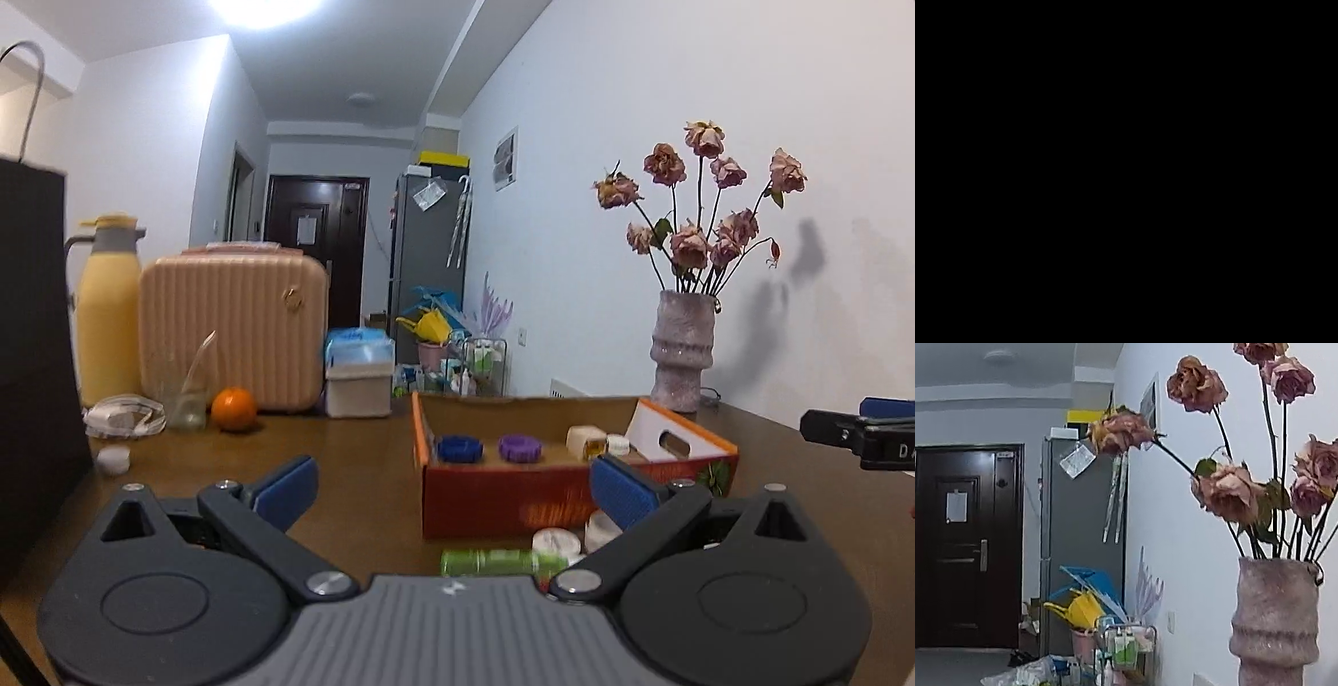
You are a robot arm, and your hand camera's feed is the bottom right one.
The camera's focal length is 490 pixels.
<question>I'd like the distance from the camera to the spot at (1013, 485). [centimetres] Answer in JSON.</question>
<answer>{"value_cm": 487.1}</answer>
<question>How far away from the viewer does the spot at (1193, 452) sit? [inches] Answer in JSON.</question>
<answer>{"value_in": 71.6}</answer>
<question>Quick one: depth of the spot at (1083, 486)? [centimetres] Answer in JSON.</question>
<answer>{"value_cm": 322.3}</answer>
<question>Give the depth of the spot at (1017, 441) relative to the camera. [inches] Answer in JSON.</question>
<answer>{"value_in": 193.0}</answer>
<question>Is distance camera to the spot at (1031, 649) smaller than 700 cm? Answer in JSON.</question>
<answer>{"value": true}</answer>
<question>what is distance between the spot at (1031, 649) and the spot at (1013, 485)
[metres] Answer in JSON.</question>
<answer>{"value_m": 1.712}</answer>
